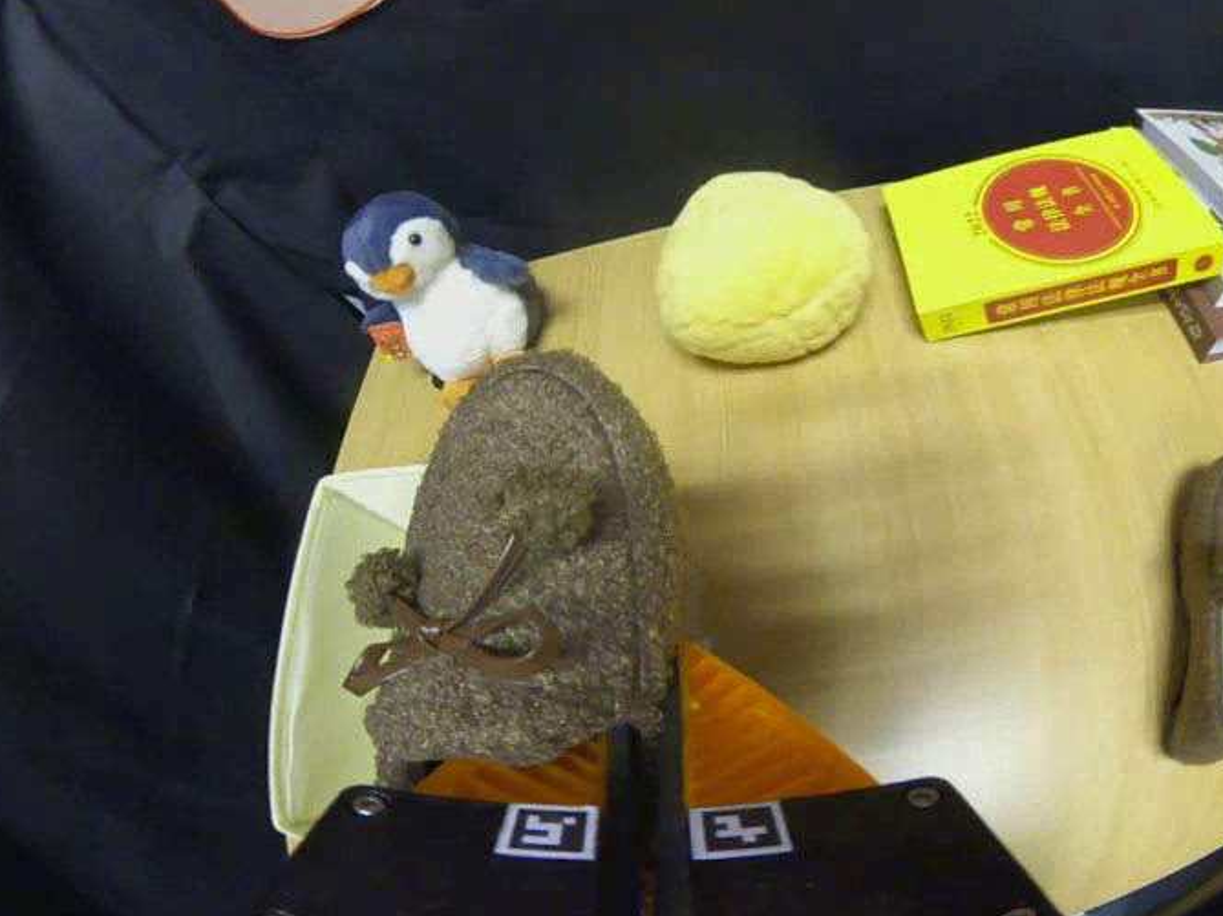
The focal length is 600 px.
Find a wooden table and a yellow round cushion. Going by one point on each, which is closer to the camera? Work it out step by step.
Wooden table: pixel (922, 543), depth: about 36.0 cm
Yellow round cushion: pixel (765, 264), depth: about 39.8 cm
Comparison: 36.0 < 39.8
Closer: wooden table
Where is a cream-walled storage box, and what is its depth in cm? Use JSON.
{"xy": [322, 635], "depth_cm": 31.4}
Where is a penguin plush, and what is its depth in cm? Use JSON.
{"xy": [430, 287], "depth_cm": 48.8}
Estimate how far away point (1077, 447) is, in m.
0.342
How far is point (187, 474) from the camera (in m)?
0.681
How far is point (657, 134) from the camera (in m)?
0.619
